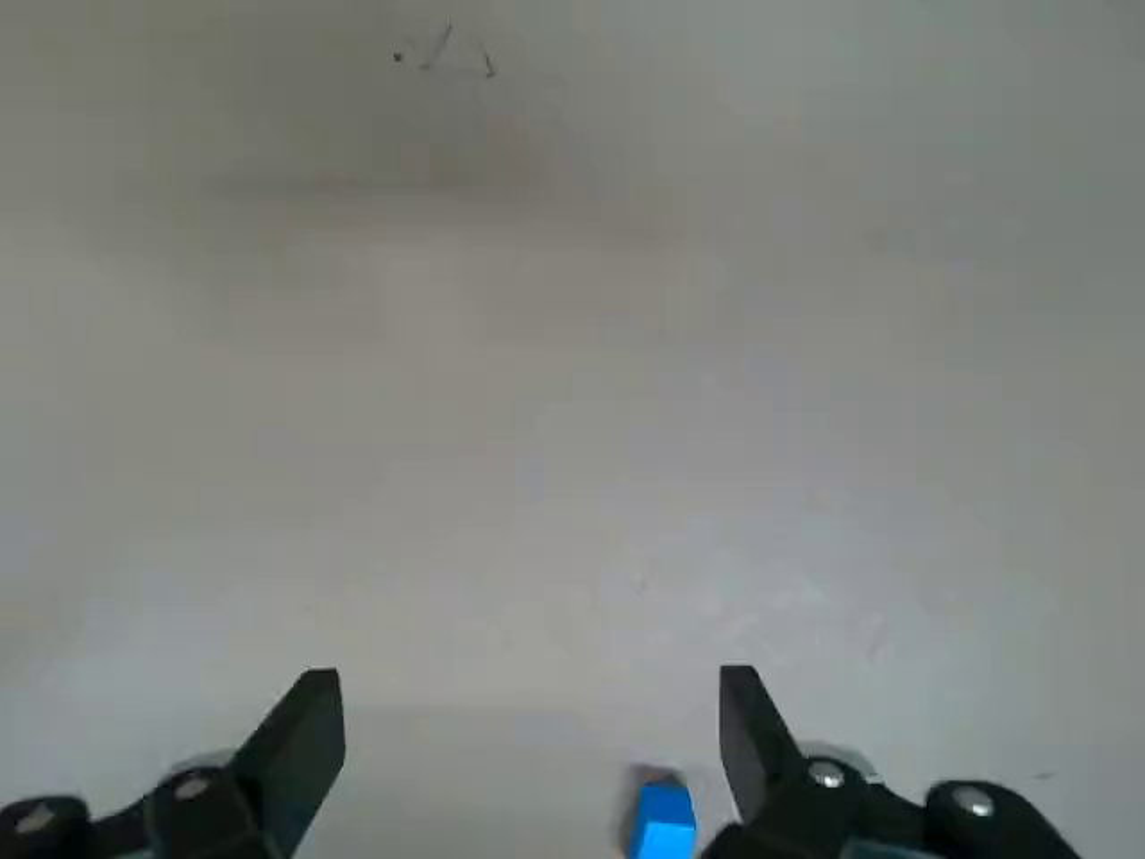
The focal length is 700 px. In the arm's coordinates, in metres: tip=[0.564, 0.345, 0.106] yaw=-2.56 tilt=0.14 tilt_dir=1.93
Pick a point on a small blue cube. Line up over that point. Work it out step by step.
Small blue cube: at (666, 818)
Where the gripper would land: (559, 518)
Gap right in the picture ~ 0.040 m
Gap up in the picture ~ -0.118 m
Picture right, in the arm's axes = (cos(yaw), sin(yaw)) = (cos(-2.56), sin(-2.56)) = (-0.836, -0.549)
Picture up, in the arm's axes = (-sin(yaw), cos(yaw)) = (0.549, -0.836)
Move = gap right * picture right + gap up * picture up = 0.040 * (-0.836, -0.549) + (-0.118) * (0.549, -0.836) = (-0.098, 0.077) m
Target = tip + move = (0.564, 0.345) + (-0.098, 0.077) = (0.466, 0.422) m
Length of the move = sqrt((-0.098)**2 + 0.077**2) = 0.125 m
Lined up to begin with (within 0.02 m)? 0.125 >= 0.02, so no
